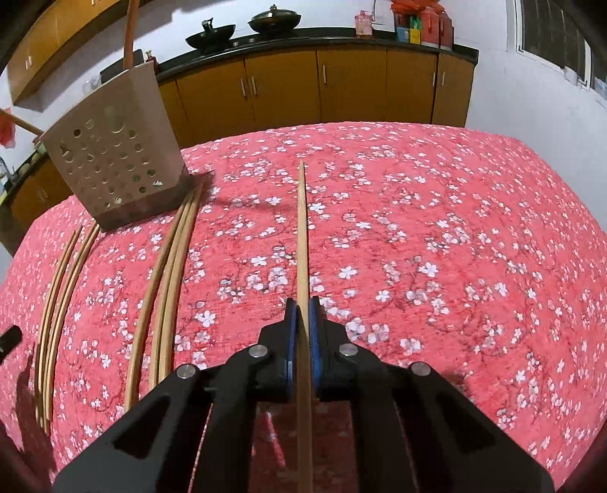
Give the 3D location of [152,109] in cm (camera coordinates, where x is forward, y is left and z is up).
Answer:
(14.0, 12.6, 11.5)

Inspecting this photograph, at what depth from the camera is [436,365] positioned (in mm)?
98

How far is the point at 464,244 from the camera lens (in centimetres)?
14.7

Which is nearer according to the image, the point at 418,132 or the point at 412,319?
the point at 412,319

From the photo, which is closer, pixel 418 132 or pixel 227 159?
pixel 227 159

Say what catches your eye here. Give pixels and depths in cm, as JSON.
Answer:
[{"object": "cloth", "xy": [436, 247], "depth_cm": 14.9}]

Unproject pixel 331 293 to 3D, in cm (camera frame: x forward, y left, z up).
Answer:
(13.4, -1.7, -2.8)

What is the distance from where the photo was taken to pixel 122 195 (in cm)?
17.6

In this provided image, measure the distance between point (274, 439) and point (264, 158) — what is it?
25.2 cm

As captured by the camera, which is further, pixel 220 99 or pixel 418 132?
pixel 220 99

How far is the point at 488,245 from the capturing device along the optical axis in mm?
144

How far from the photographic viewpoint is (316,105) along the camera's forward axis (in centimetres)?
114.7

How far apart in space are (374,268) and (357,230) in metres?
0.035

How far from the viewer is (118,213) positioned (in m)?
0.189

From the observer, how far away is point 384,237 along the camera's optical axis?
15.8 centimetres

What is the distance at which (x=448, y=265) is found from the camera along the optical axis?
138mm

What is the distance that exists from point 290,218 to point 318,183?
0.050 meters

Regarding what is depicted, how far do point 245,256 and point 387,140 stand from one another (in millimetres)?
227
